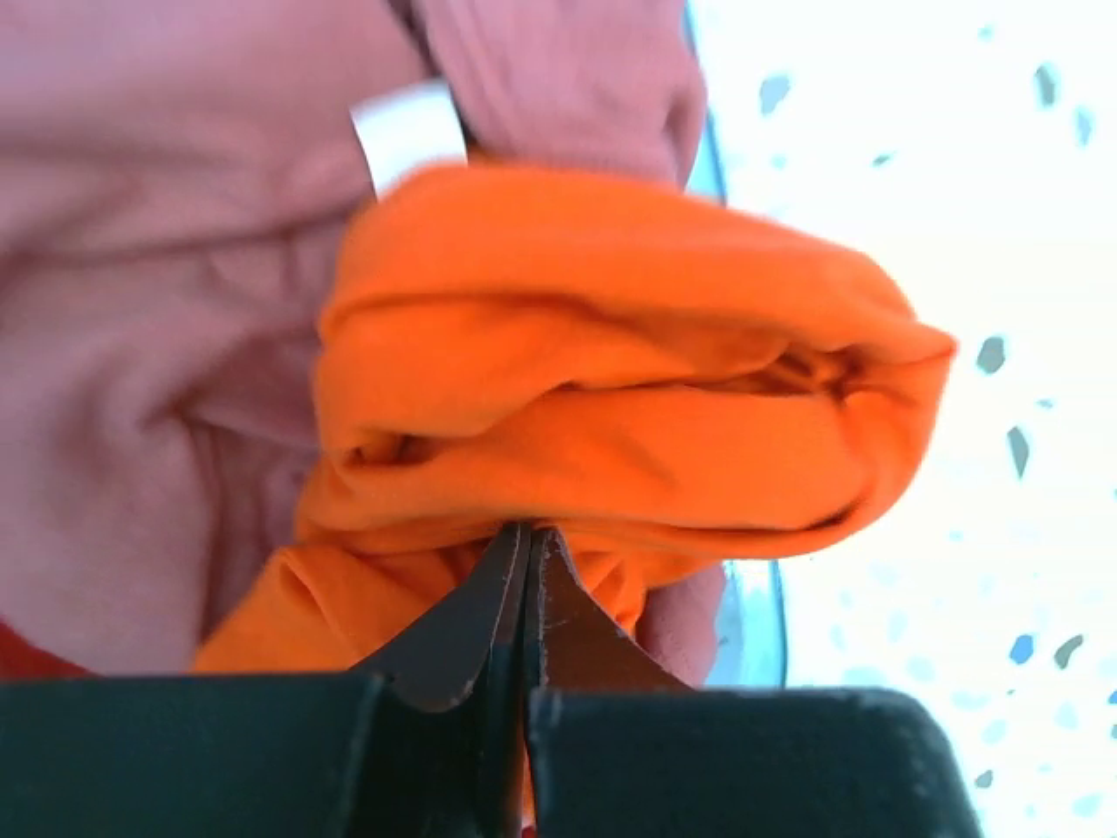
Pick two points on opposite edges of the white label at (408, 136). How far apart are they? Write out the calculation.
Actual size ≈ 2.5 cm
Opposite edges: (363, 152), (457, 120)
Size in the image = √((457 - 363)² + (152 - 120)²) = 99 px
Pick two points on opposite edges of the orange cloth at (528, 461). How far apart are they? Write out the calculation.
Actual size ≈ 10.8 cm
Opposite edges: (316, 388), (796, 553)
Size in the image = √((796 - 316)² + (553 - 388)²) = 508 px
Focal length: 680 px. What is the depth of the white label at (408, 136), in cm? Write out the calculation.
Depth = focal length · actual size / size in the image = 680 · 2.5 / 99 = 17.2 cm
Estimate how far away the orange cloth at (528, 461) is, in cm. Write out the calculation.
Depth = focal length · actual size / size in the image = 680 · 10.8 / 508 = 14.5 cm
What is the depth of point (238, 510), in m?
0.190
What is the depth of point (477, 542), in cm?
15.4
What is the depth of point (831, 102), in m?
0.278
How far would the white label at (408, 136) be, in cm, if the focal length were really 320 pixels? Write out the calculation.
Depth = focal length · actual size / size in the image = 320 · 2.5 / 99 = 8.1 cm
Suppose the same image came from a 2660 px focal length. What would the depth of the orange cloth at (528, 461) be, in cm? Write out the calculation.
Depth = focal length · actual size / size in the image = 2660 · 10.8 / 508 = 56.6 cm
